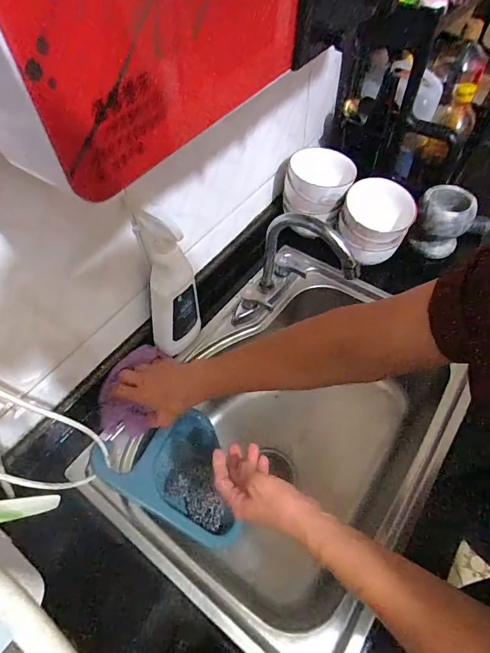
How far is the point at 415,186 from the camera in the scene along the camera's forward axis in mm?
923

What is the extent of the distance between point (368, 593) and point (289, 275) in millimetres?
520

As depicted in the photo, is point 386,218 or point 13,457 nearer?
point 13,457

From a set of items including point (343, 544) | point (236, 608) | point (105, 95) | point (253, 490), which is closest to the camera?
point (105, 95)

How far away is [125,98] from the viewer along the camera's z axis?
172 mm

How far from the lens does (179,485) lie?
0.60m

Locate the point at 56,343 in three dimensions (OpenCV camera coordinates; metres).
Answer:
(-0.251, 0.022, 0.508)

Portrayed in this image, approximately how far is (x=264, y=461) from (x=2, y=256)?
0.39m

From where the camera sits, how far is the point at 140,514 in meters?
0.54

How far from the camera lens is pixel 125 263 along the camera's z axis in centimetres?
54.7

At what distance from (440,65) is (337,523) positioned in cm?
89.2

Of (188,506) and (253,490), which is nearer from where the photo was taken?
(253,490)

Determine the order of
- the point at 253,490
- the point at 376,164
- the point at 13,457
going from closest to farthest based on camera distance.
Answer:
1. the point at 253,490
2. the point at 13,457
3. the point at 376,164

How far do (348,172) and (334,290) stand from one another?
21.8cm

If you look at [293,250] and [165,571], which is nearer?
[165,571]

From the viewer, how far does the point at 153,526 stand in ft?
1.73

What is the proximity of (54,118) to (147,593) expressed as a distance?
51.3cm

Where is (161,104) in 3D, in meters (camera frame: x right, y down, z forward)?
(-0.042, -0.110, 0.190)

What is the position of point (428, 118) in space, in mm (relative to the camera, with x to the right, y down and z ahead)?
(360, -408, 750)

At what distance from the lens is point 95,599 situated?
0.45 meters

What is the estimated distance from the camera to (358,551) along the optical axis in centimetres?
36.5

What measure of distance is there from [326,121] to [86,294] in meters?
0.59

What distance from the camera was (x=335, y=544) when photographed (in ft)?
1.22
